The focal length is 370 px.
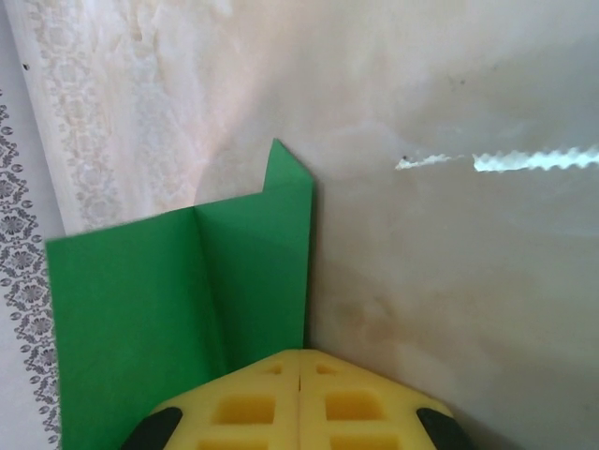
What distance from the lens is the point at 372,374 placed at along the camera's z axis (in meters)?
0.076

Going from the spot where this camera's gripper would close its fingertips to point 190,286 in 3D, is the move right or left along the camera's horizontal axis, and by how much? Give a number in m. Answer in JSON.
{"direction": "left", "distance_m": 0.032}

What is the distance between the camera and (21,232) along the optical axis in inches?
23.00

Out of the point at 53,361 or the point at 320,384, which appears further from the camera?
the point at 53,361

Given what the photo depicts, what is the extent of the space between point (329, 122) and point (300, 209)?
0.80 inches

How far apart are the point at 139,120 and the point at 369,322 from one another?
0.142 meters

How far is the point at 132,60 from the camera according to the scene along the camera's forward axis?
156 mm

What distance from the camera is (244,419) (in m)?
0.072

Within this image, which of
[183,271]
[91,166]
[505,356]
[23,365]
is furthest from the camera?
[23,365]

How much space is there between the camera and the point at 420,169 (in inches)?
2.38

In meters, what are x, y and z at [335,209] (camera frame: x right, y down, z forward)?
(0.008, -0.004, 0.079)

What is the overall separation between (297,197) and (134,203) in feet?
0.499

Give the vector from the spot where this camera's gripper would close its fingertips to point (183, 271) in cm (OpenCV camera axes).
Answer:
(-3.4, -2.3, 1.1)

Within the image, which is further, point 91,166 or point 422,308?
point 91,166

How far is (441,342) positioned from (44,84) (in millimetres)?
479

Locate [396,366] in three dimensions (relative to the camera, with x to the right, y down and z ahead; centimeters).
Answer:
(2.0, 2.8, 7.5)

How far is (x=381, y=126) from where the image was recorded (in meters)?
0.065

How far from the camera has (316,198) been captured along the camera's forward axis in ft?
0.270

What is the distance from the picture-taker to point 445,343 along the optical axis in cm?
6.4

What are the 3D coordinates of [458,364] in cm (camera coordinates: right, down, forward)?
(2.7, 2.3, 6.3)

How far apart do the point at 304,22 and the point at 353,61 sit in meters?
0.016

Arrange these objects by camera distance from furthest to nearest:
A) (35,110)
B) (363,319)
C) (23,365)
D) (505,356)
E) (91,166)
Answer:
1. (23,365)
2. (35,110)
3. (91,166)
4. (363,319)
5. (505,356)

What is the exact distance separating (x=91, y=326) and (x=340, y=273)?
51 millimetres

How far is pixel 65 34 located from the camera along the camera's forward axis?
25.0cm

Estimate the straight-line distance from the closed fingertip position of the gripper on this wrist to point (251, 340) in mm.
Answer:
23

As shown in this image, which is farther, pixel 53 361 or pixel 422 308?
pixel 53 361

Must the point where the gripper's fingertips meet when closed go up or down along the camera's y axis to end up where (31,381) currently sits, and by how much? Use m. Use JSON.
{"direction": "down", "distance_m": 0.218}
